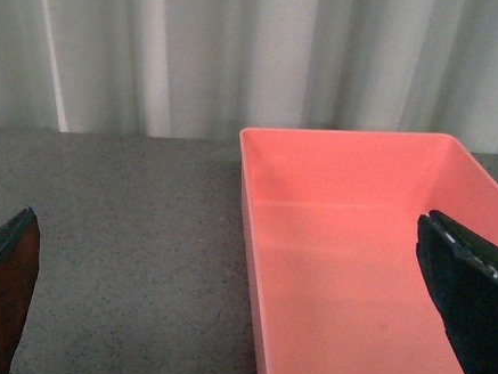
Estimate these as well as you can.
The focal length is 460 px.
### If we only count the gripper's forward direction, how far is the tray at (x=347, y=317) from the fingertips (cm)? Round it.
19 centimeters.

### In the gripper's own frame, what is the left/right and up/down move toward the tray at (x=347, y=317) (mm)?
Right: 141 millimeters; down: 294 millimeters.

